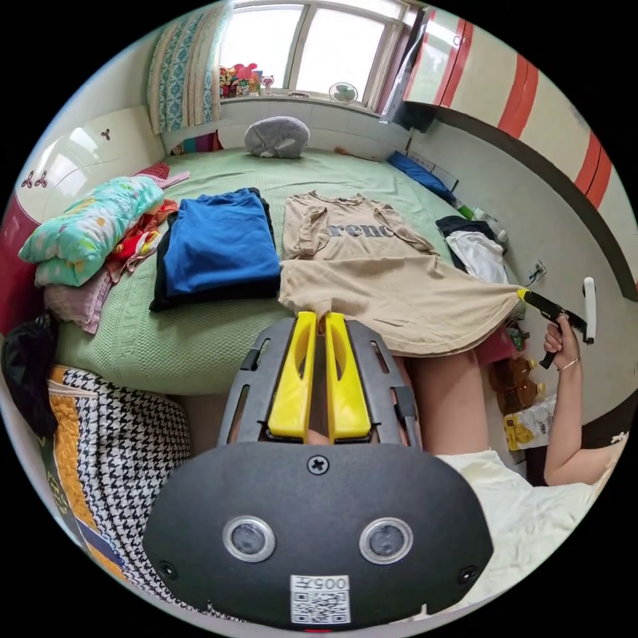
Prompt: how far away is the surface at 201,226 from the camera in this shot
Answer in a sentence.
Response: I'd estimate 350 mm.

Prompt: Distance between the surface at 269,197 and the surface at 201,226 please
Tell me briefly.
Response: About 384 mm, straight-line.

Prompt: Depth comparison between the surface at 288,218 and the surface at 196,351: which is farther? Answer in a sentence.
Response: The surface at 288,218 is further.

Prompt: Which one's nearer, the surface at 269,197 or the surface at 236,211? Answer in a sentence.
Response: That would be the surface at 236,211.

